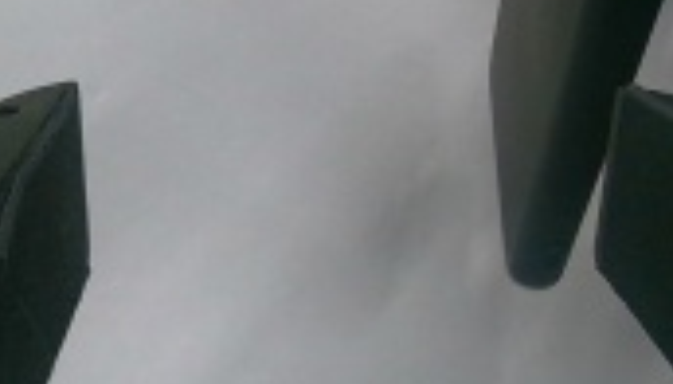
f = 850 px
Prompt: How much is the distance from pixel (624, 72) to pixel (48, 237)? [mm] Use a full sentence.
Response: The straight-line distance between pixel (624, 72) and pixel (48, 237) is 103 mm.

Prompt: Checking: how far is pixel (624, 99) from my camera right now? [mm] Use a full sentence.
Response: The range from the camera to pixel (624, 99) is 109 mm.

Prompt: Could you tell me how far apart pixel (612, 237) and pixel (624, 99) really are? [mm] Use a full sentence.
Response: The vector from pixel (612, 237) to pixel (624, 99) has a length of 18 mm.

